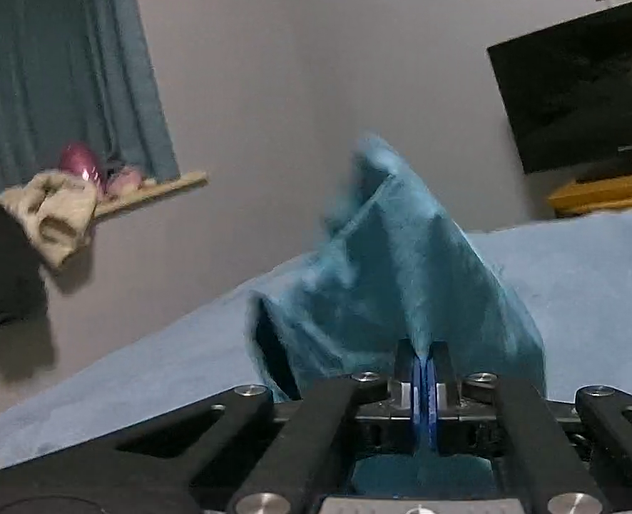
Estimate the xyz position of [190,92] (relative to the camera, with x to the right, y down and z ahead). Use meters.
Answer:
(-0.612, -0.760, 2.397)

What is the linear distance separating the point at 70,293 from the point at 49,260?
0.185 m

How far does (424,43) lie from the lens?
2194mm

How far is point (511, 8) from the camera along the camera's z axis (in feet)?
6.069

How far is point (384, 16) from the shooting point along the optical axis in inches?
90.50

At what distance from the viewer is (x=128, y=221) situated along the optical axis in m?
2.206

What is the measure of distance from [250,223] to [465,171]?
1038mm

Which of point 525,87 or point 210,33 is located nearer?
point 525,87

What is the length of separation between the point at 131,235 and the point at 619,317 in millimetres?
2039

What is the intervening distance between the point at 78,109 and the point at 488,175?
183.5 centimetres

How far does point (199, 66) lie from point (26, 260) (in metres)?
1.223

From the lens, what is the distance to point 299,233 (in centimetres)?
270.7

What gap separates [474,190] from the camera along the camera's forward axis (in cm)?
225.1

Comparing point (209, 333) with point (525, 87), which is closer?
point (209, 333)

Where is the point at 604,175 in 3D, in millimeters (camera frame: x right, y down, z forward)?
(1034, -286, 1705)

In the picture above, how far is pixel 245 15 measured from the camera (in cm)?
255.9

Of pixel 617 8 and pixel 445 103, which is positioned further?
pixel 445 103

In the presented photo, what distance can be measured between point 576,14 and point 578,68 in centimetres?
28.6

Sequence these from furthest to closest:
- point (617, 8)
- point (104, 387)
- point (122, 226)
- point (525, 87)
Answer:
1. point (122, 226)
2. point (525, 87)
3. point (617, 8)
4. point (104, 387)

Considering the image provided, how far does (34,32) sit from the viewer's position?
77.37 inches

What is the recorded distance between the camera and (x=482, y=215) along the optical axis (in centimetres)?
226.5

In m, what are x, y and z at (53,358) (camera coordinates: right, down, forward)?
(-1.090, 0.424, 1.980)

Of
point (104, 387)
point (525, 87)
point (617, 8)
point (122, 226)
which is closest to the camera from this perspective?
point (104, 387)
